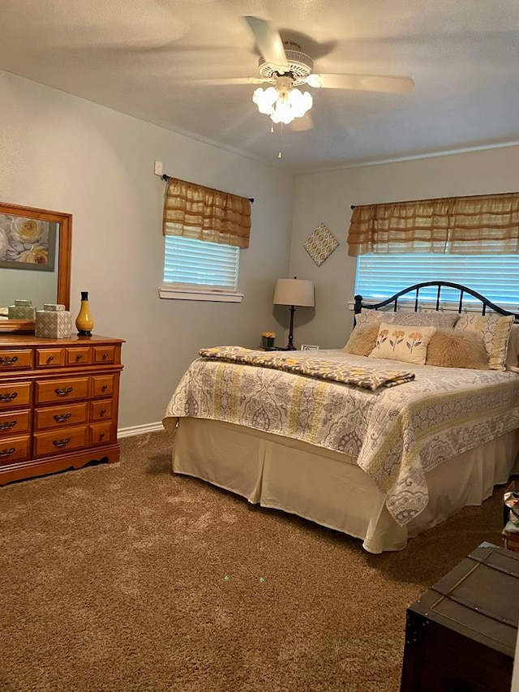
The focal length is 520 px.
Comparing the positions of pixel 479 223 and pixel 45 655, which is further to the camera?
pixel 479 223

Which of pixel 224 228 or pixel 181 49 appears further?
pixel 224 228

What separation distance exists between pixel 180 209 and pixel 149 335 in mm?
1094

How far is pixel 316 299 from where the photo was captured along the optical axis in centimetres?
535

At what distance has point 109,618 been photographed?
1.86 m

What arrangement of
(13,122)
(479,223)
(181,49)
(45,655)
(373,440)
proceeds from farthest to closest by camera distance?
(479,223), (13,122), (181,49), (373,440), (45,655)

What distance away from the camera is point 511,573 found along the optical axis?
1.36 metres

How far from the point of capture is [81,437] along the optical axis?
3.35 meters

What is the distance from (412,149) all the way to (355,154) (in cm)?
50

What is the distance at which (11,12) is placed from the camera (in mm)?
2521

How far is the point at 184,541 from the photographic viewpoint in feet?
8.05

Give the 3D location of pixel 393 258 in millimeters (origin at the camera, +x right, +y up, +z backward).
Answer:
(1243, 811, -4797)

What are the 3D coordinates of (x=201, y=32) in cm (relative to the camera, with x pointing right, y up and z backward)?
(-29, 159, -262)

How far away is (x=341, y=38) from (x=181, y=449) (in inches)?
98.5

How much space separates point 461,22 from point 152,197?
2588 millimetres

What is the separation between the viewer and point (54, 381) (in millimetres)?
3184

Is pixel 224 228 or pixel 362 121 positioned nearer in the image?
pixel 362 121

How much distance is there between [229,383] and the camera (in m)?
3.05

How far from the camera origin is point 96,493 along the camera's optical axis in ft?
9.73

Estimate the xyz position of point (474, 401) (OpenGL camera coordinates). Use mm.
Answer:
(1215, -311, -2922)

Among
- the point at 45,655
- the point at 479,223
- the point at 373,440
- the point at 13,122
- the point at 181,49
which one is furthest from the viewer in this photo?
the point at 479,223

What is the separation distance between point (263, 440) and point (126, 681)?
1514 millimetres

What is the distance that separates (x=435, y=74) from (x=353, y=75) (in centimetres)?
58
